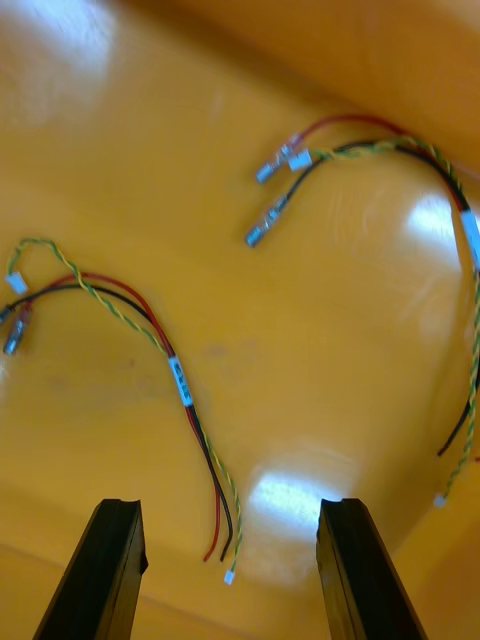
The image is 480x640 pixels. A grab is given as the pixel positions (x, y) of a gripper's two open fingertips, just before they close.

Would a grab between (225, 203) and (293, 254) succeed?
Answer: Yes

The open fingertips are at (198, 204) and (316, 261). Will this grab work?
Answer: Yes

